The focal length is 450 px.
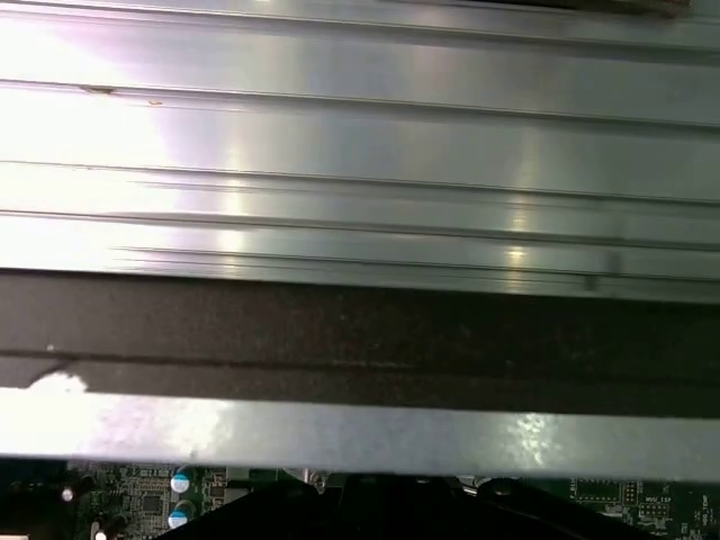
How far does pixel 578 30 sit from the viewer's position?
0.212 meters

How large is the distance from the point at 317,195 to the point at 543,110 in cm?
11.7

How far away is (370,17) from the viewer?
0.207 metres

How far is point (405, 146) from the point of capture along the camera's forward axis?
0.705 feet

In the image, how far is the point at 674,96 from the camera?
211 mm

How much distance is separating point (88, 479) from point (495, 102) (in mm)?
248

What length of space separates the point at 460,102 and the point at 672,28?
0.354 feet

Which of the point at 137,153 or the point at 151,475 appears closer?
the point at 151,475

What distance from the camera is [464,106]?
0.211 metres

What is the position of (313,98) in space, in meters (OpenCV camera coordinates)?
(-0.022, -0.084, 0.209)

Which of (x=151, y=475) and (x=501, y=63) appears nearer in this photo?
(x=151, y=475)

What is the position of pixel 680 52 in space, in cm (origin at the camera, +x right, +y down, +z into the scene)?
(15.3, -10.7, 21.1)

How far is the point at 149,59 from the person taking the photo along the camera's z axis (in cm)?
20.6

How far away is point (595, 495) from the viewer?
0.194 meters

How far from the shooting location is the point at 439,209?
21.6 cm

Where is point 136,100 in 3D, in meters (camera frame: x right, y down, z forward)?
(-0.106, -0.083, 0.208)

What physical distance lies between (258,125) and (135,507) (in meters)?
0.178

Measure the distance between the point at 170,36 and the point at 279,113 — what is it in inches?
2.40

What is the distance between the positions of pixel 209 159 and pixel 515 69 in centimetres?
15.4

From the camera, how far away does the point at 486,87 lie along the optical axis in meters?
0.212
